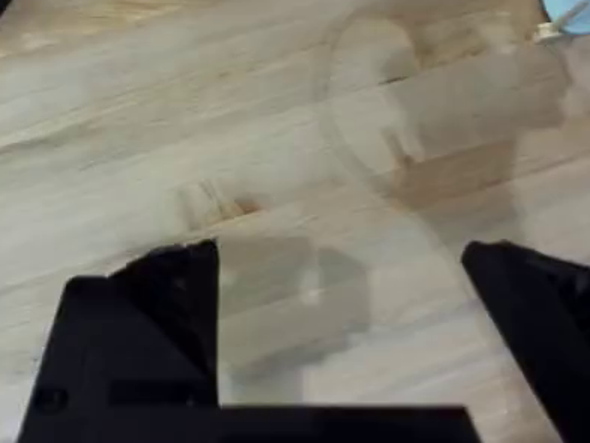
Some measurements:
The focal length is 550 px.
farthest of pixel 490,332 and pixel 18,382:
pixel 490,332
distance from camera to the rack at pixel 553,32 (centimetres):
60.3
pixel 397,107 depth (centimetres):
58.6
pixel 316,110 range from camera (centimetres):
57.3
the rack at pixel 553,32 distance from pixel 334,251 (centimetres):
32.1
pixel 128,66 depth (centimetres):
54.6
